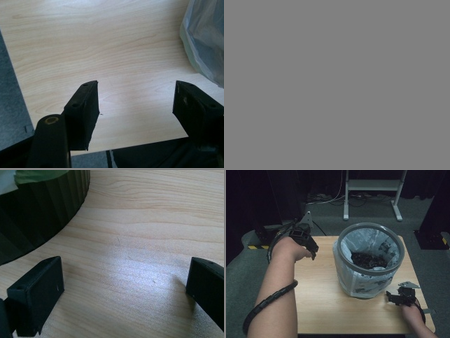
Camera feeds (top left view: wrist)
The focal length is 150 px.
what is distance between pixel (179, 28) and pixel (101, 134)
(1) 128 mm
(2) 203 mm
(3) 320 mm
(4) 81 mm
3
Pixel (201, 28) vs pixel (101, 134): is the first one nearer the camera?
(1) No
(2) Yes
2
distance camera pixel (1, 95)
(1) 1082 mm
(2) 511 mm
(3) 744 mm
1
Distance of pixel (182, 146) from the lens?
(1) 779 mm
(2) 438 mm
2
